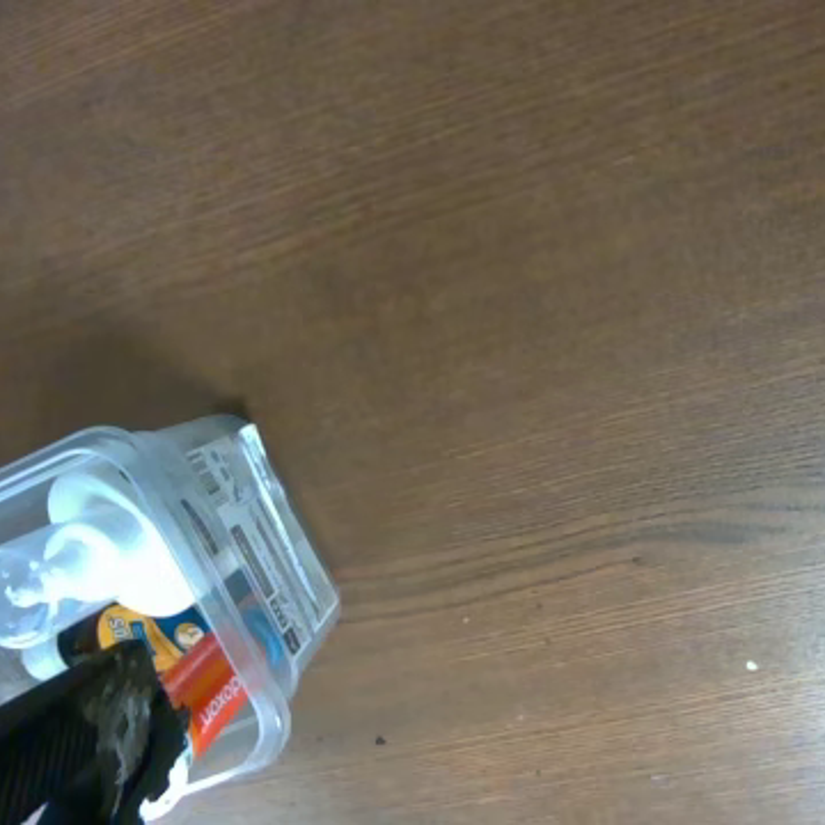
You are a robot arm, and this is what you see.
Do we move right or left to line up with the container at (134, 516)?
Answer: Confirmed: left.
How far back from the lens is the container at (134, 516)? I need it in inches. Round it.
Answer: It's about 10 inches away.
